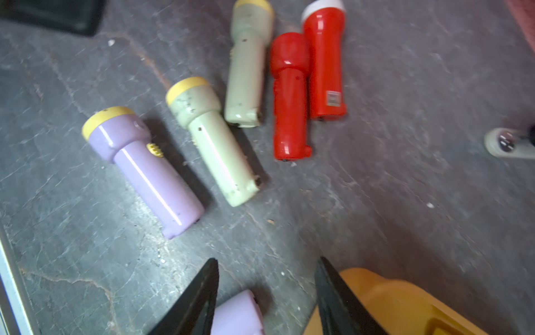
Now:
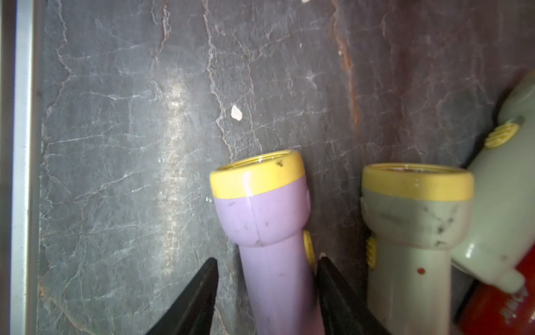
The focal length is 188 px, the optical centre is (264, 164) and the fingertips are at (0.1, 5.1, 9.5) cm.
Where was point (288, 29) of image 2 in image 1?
[109, 61]
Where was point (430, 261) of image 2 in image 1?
[200, 122]
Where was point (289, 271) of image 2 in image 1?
[139, 158]
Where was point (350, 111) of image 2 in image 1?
[163, 83]
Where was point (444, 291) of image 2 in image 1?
[210, 132]
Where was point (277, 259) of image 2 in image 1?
[129, 153]
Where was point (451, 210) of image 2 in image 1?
[187, 94]
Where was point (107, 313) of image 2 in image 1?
[69, 262]
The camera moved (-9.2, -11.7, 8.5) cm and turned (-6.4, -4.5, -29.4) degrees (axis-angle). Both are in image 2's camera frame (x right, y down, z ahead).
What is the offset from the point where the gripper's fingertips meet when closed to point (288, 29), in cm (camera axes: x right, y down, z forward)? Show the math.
In image 1: (109, 61)
Lens distortion: small
Corrected for the turn = (109, 61) rotated by (6.4, 4.5, 29.4) degrees = (196, -25)
Parallax in x = 196 − 288 = -92 px
Pixels from centre = 196 − 264 = -68 px
Depth = (focal length × move right − pixels from centre × move ahead) / parallax = (188 × (-9.2) − (-68) × 8.5) / (-92) = (-1729.6 − (-578)) / (-92) = -1151.6 / (-92) = 12.5 cm
Right of the camera ≈ 1.7 cm
Down from the camera ≈ -8.3 cm
Offset = (right, down, depth) − fingertips = (1.7, -8.3, 12.5) − (0.1, 5.1, 9.5) = (1.6, -13.4, 3.0) cm
Between the fingers? no
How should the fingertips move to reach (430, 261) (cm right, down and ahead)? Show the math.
In image 1: (200, 122)
Lens distortion: small
Corrected for the turn = (200, 122) rotated by (6.4, 4.5, 29.4) degrees = (248, 78)
Parallax in y = 78 − 261 = -183 px
Pixels from centre = 78 − 164 = -86 px
Depth = (focal length × move down − pixels from centre × move ahead) / parallax = (188 × (-11.7) − (-86) × 8.5) / (-183) = (-2199.6 − (-731)) / (-183) = -1468.6 / (-183) = 8.0 cm
Right of the camera ≈ 7.1 cm
Down from the camera ≈ 3.9 cm
Offset = (right, down, depth) − fingertips = (7.1, 3.9, 8.0) − (0.1, 5.1, 9.5) = (7.0, -1.2, -1.5) cm
Between the fingers? no
